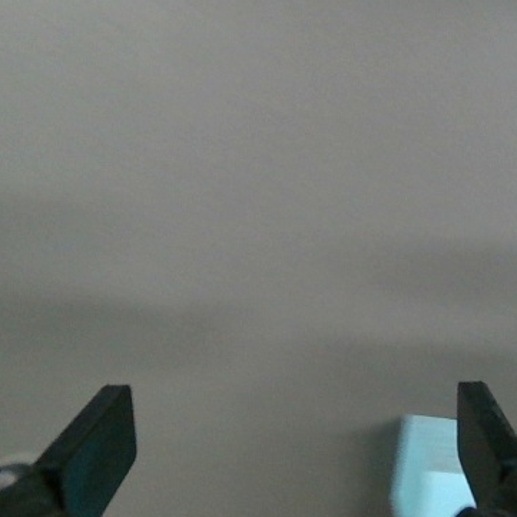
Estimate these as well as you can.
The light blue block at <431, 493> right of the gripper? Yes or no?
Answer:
Yes.
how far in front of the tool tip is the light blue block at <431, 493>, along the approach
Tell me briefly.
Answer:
4.6 in ahead.
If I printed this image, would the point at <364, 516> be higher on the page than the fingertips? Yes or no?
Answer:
No.
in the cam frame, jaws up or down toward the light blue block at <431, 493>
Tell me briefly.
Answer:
That's a move down.
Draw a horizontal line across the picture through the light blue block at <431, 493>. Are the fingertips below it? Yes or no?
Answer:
No.
